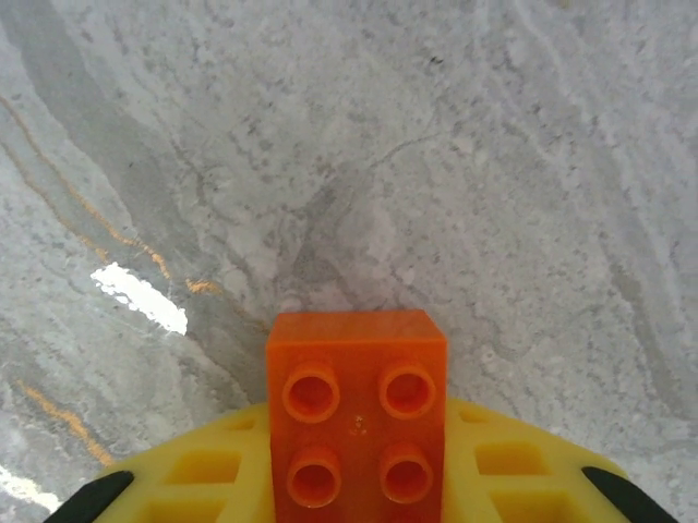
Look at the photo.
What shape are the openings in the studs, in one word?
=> Round
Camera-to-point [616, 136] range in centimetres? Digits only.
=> 9.4
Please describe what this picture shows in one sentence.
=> A yellow gripper with dark tips holds an orange toy brick with four hollow studs above a grey, marble-like surface with orange-brown veins.
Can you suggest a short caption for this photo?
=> Toy brick in a gripper
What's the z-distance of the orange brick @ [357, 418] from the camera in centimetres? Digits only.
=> 7.1
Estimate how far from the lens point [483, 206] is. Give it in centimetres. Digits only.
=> 9.3
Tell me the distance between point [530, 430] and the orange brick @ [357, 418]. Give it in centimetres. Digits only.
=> 3.1
